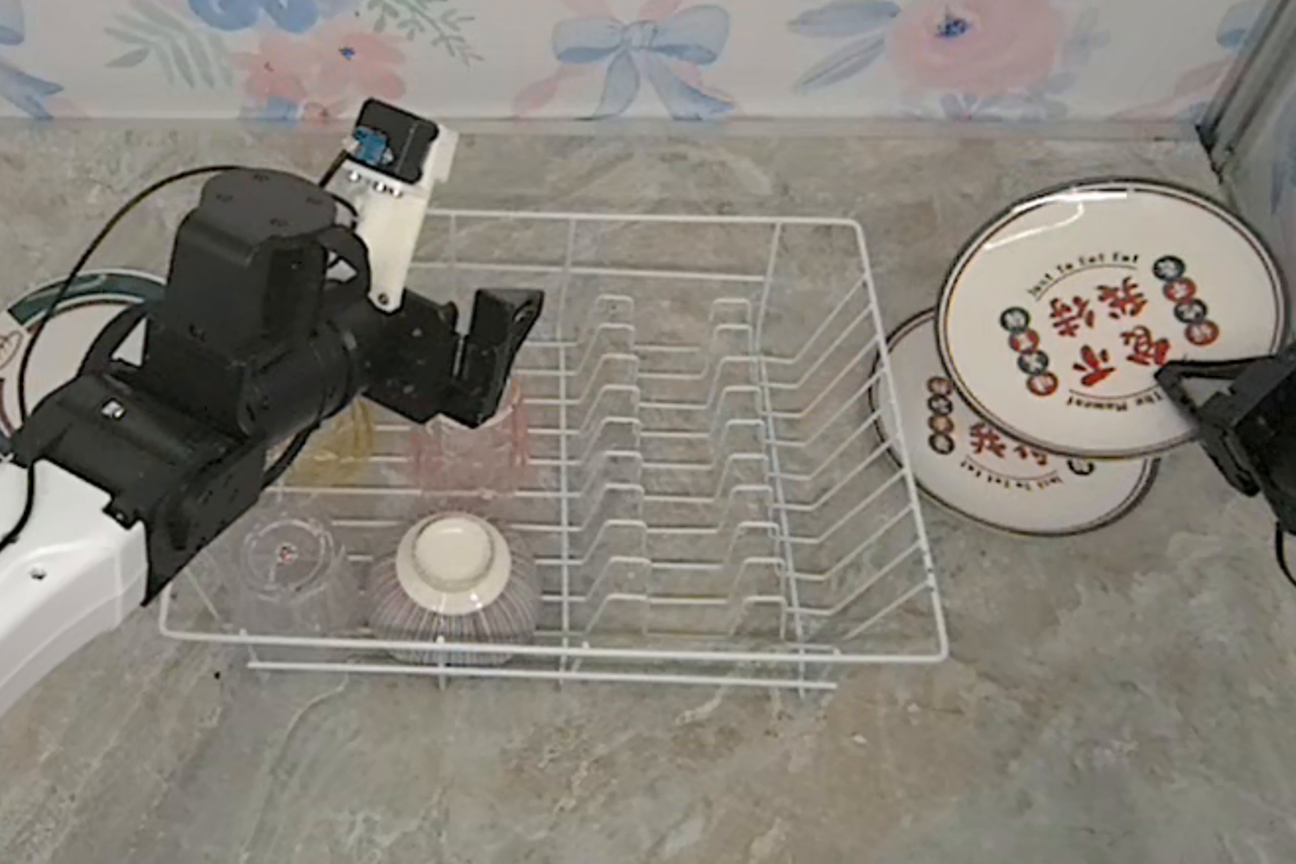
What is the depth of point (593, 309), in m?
1.113
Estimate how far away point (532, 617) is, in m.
0.913
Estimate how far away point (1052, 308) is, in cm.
93.5
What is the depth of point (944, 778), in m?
0.893
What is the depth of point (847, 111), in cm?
126.0
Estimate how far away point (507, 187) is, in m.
1.203
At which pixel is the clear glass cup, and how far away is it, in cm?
(286, 555), 86.1 cm
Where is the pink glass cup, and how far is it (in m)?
(491, 457), 0.939 m
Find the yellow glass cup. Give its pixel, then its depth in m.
(341, 455), 0.978 m
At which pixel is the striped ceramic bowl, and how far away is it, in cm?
(453, 565), 89.3 cm
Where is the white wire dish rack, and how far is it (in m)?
(696, 465), 1.025 m
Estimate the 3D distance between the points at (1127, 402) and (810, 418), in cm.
21.0
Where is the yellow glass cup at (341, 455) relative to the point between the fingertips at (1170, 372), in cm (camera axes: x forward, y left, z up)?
9.7, 50.3, -6.1
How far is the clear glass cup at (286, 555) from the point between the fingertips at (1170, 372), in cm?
53.9
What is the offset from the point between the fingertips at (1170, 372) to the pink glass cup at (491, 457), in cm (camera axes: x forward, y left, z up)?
5.8, 40.5, -5.7
